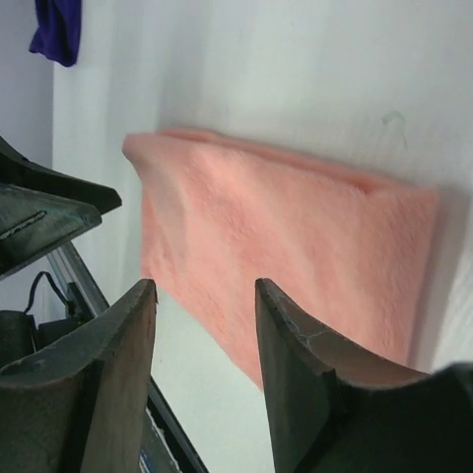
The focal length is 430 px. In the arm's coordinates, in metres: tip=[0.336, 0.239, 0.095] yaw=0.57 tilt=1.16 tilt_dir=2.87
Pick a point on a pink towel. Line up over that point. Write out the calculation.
Pink towel: pixel (258, 211)
Going straight down, the gripper lands at: (352, 262)
Gap right in the image ≈ -0.061 m
Gap up in the image ≈ 0.020 m
Image right, in the arm's axes = (cos(yaw), sin(yaw)) = (cos(0.57), sin(0.57)) = (0.842, 0.540)
Image up, in the arm's axes = (-sin(yaw), cos(yaw)) = (-0.540, 0.842)
Move = gap right × image right + gap up × image up = -0.061 × (0.842, 0.540) + 0.020 × (-0.540, 0.842) = (-0.062, -0.016) m
Target = tip + move = (0.336, 0.239) + (-0.062, -0.016) = (0.274, 0.223) m
Distance to move = √((-0.062)² + (-0.016)²) = 0.064 m
Already lined up (within 0.02 m)? 0.064 ≥ 0.02, so no
